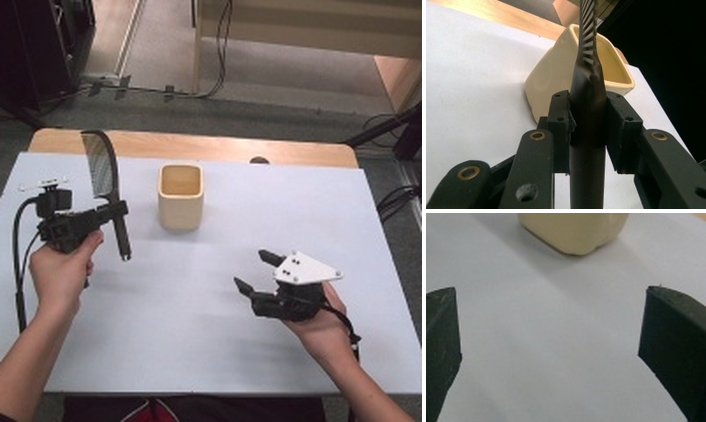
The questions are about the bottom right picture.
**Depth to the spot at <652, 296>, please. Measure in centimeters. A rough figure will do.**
10 centimeters

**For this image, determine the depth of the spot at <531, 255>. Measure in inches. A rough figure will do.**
11 inches

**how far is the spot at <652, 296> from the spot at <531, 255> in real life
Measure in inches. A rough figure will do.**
7 inches

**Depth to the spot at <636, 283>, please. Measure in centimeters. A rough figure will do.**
27 centimeters

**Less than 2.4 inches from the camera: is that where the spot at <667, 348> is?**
No

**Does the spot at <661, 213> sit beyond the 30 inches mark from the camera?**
No

